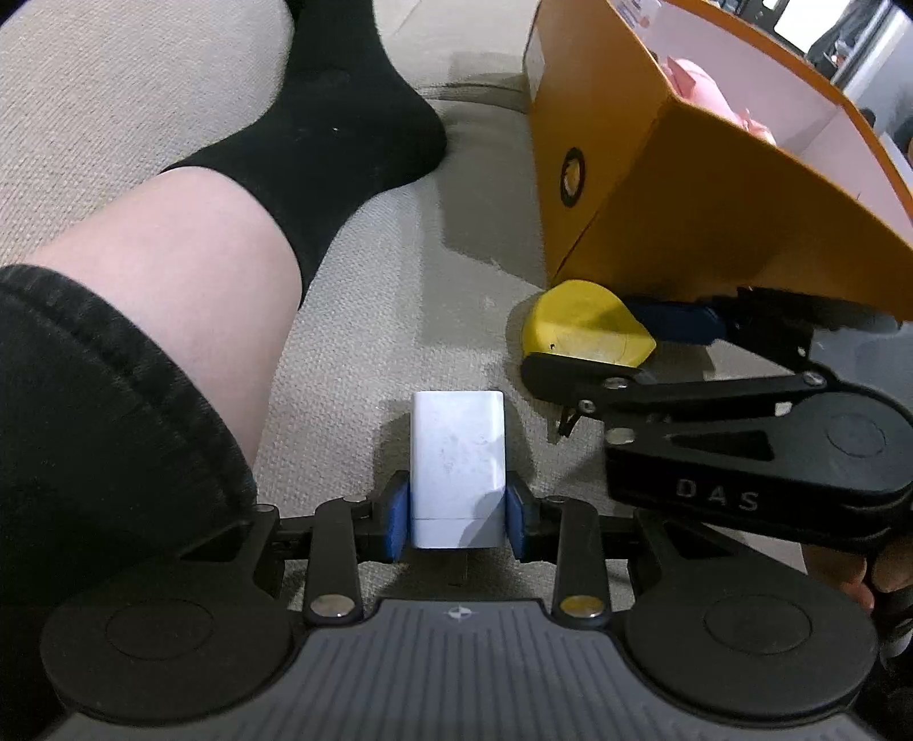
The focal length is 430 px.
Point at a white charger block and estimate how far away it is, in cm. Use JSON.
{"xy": [457, 428], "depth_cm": 13.5}
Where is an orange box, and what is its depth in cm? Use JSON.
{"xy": [661, 199], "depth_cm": 13.6}
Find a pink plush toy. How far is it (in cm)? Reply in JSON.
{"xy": [692, 83], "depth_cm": 14.9}
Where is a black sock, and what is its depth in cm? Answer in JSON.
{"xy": [347, 132], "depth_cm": 18.3}
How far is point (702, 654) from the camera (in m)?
0.043
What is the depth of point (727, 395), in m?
0.106
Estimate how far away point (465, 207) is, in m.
0.222
